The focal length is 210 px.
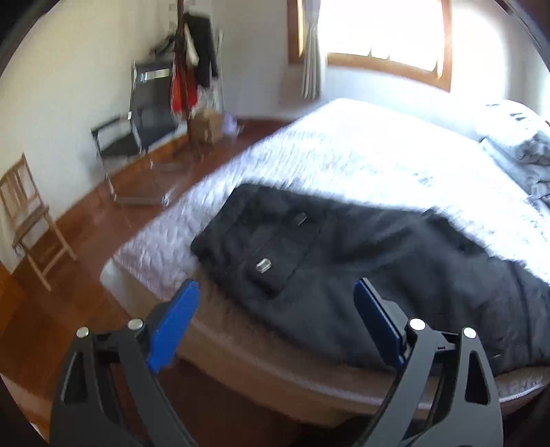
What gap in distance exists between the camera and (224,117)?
87.55 inches

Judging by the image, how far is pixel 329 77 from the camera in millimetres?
1699

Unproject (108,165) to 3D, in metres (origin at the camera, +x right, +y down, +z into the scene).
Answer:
(-1.394, -0.506, 1.289)

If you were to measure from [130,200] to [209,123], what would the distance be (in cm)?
120.3

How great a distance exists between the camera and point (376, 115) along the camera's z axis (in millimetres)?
1135

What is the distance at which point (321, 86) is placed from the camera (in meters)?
1.688

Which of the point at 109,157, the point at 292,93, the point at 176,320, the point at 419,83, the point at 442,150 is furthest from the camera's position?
the point at 292,93

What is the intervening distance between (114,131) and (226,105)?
5.098 ft

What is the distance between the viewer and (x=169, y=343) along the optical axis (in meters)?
0.070

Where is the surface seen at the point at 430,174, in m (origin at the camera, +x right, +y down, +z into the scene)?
(0.515, -0.174, 0.553)

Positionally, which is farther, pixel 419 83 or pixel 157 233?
pixel 419 83

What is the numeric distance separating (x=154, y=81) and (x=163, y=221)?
4.018 feet

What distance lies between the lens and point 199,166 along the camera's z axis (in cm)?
175.6

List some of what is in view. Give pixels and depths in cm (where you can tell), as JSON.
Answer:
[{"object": "quilted bed cover", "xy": [343, 148], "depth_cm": 65.4}, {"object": "coat stand", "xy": [185, 69], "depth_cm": 134.3}, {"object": "black metal chair", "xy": [138, 130]}, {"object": "wooden chair", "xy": [31, 220]}]

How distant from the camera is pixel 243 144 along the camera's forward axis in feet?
6.904

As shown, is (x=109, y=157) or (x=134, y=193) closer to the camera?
(x=109, y=157)

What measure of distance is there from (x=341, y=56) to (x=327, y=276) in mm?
2235

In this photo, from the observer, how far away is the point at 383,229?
0.263 m
